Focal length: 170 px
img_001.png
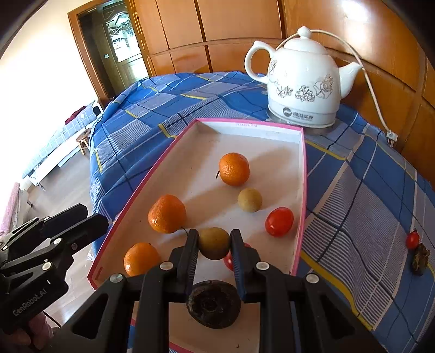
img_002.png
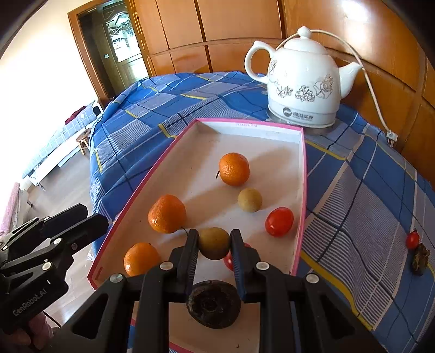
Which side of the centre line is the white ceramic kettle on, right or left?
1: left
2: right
2
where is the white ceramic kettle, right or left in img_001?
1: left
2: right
2
